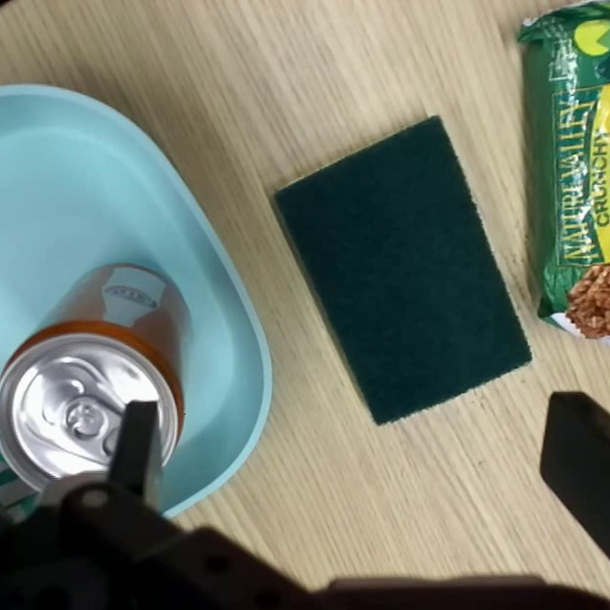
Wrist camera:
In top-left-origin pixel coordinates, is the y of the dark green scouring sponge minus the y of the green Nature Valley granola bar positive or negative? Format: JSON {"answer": "positive"}
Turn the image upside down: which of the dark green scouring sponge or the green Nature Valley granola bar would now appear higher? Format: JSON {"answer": "the dark green scouring sponge"}
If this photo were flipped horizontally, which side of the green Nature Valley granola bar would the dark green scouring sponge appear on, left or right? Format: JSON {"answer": "right"}
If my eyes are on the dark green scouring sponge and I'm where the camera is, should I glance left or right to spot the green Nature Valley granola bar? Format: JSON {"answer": "right"}
